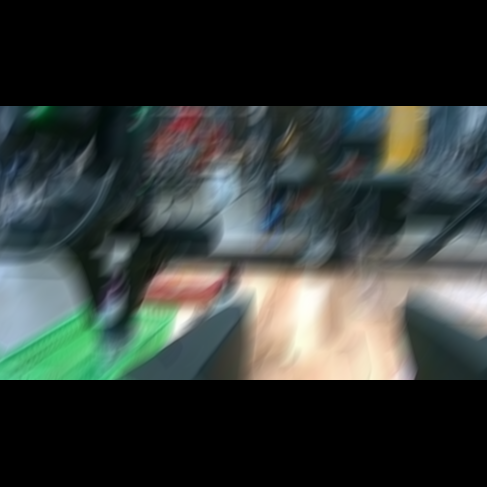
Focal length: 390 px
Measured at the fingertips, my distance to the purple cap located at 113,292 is 12.9 in.
